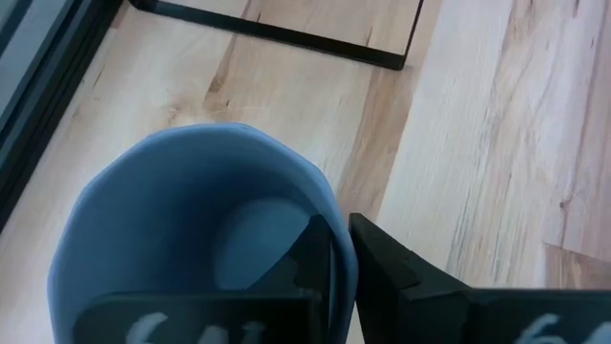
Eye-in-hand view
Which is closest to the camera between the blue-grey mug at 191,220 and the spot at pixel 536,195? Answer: That's the blue-grey mug at 191,220.
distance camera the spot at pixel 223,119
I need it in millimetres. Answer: 205 millimetres from the camera.
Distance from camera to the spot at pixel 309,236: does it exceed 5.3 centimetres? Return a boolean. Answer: true
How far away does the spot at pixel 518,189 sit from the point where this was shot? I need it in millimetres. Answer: Its depth is about 177 millimetres.
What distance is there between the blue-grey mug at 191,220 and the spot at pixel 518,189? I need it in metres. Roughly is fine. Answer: Looks like 0.18 metres.
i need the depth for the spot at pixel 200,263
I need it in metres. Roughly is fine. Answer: Roughly 0.14 metres from the viewpoint.
